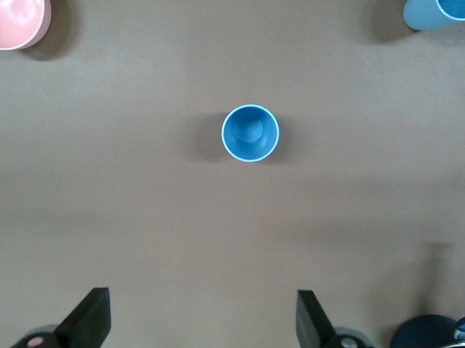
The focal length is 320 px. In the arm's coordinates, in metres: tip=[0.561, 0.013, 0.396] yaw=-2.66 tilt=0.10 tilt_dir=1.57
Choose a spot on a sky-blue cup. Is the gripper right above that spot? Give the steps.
Sky-blue cup: pixel (250, 130)
Spot straight below the gripper: (228, 170)
Gap right in the picture ~ 0.037 m
Gap up in the picture ~ 0.068 m
Picture right, in the arm's axes = (cos(yaw), sin(yaw)) = (cos(-2.66), sin(-2.66)) = (-0.886, -0.463)
Picture up, in the arm's axes = (-sin(yaw), cos(yaw)) = (0.463, -0.886)
Move = gap right * picture right + gap up * picture up = 0.037 * (-0.886, -0.463) + 0.068 * (0.463, -0.886) = (-0.001, -0.077) m
New position = tip + move = (0.561, 0.013) + (-0.001, -0.077) = (0.560, -0.064) m
Length of the move = sqrt((-0.001)**2 + (-0.077)**2) = 0.077 m
Lined up (within 0.02 m)? 0.077 >= 0.02, so no
